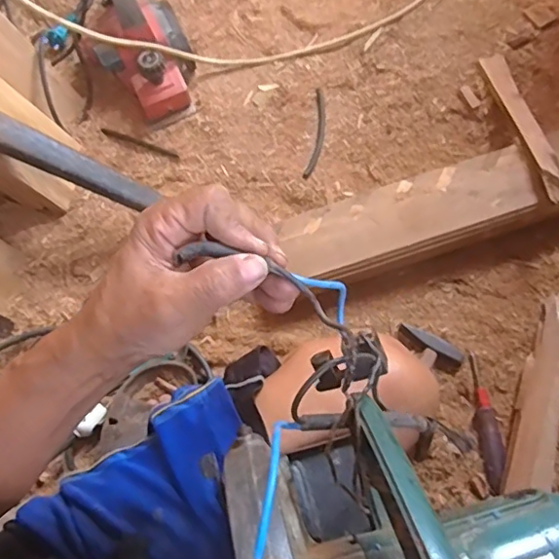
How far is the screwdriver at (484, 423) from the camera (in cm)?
73.6
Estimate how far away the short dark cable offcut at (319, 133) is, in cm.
88.2
